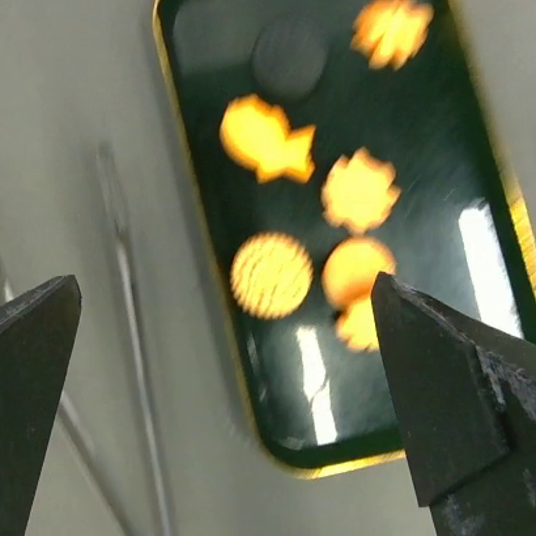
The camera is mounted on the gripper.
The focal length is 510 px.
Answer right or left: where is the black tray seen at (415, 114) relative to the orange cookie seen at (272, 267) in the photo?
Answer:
Right.
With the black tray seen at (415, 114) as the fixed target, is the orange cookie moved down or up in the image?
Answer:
Up.
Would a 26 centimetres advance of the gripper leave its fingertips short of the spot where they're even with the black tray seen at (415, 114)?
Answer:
No.
